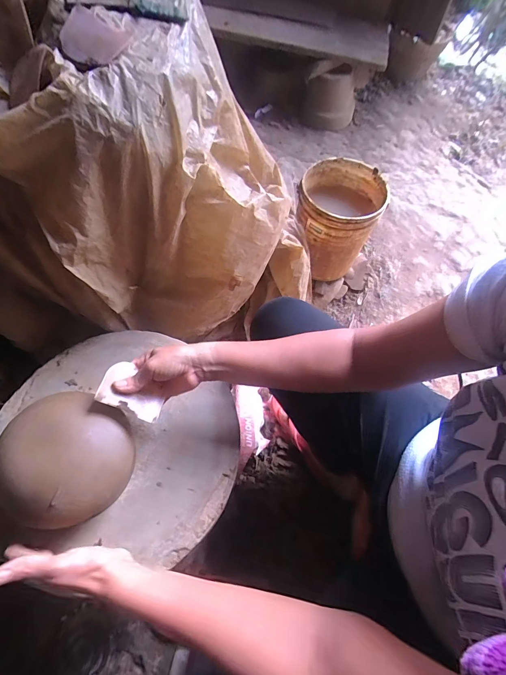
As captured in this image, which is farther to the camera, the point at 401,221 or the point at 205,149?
the point at 401,221

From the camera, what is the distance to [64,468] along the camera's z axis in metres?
0.352

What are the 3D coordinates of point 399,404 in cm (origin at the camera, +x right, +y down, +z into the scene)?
(20.3, 9.3, 44.8)

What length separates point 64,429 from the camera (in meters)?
0.365

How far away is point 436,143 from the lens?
1080 millimetres

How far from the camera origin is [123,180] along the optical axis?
376mm

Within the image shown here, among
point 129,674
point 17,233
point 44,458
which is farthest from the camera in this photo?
point 129,674

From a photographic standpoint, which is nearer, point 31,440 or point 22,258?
point 31,440

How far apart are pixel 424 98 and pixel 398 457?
1.351m

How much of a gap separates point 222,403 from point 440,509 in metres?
0.308

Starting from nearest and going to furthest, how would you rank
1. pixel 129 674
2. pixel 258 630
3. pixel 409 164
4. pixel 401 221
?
pixel 258 630 < pixel 129 674 < pixel 401 221 < pixel 409 164

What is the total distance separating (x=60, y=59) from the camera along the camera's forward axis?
0.324m

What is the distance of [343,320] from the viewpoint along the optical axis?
0.841m

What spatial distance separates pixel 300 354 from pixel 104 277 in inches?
11.83

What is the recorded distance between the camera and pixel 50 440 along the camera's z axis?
0.355m

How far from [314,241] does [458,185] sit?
24.87 inches

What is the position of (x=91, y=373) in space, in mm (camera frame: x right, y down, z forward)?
(-260, 57, 521)

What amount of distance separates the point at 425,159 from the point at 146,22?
0.988 m

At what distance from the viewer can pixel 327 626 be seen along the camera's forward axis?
0.879 feet

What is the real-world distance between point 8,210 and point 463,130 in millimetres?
1407

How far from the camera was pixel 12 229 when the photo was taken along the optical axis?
40.2cm

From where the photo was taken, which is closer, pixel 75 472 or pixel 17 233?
pixel 75 472

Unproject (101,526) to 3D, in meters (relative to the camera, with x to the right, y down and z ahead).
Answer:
(-0.195, 0.244, 0.416)
